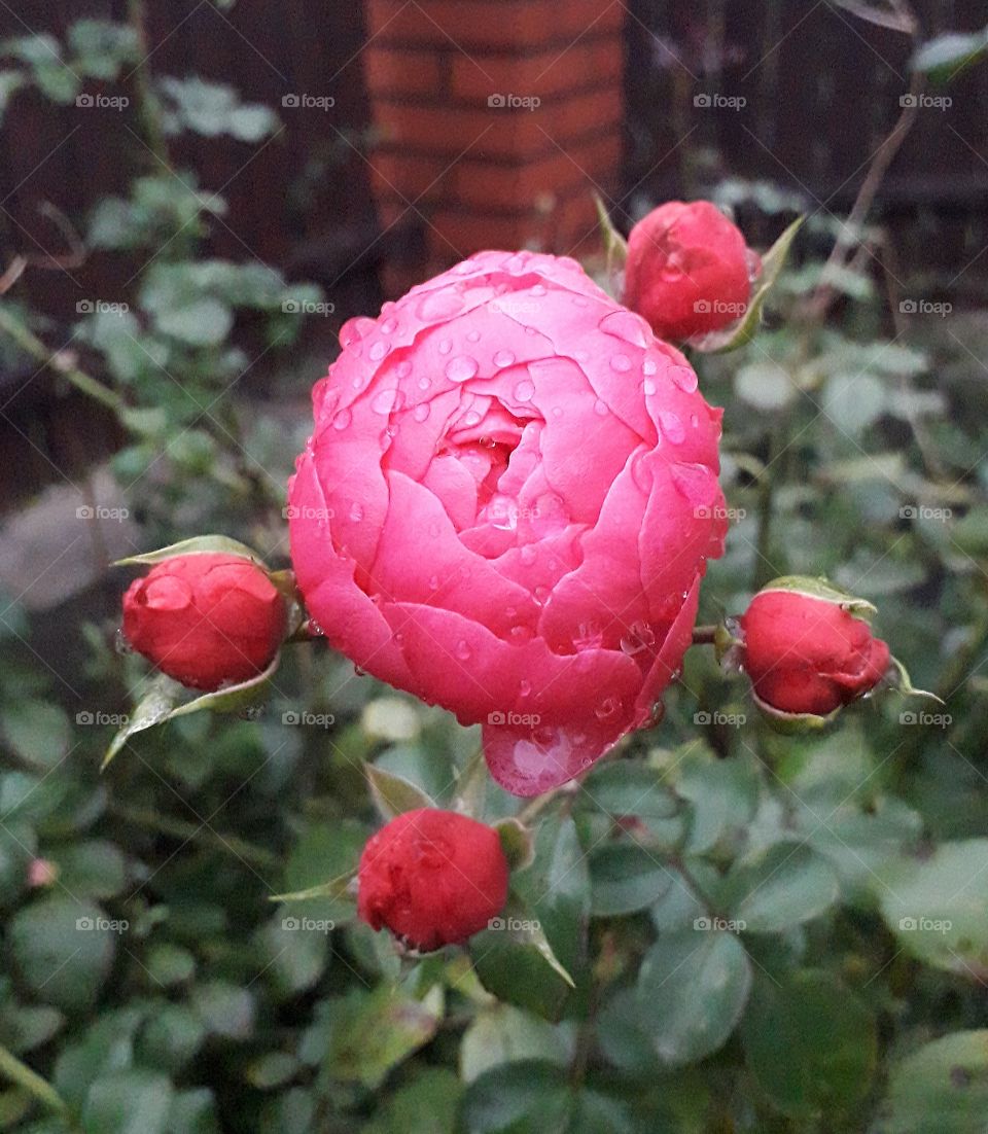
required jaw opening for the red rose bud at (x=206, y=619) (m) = 0.022
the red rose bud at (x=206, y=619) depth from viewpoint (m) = 0.211
